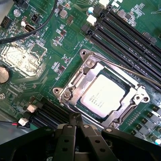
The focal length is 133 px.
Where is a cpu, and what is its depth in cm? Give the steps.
Position in the image: (103, 95)
Endpoints: (92, 111), (115, 83)
Apparent size = √((115 − 92)² + (111 − 83)²) = 36 px
Actual size ≈ 4.2 cm
Distance from the camera = focal length × actual size ÷ apparent size = 133 × 4.2 ÷ 36 = 15.5 cm
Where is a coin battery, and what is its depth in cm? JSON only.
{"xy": [1, 74], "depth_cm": 15.7}
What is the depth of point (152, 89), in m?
0.157
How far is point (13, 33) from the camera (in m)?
0.152
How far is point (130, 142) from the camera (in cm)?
8.4
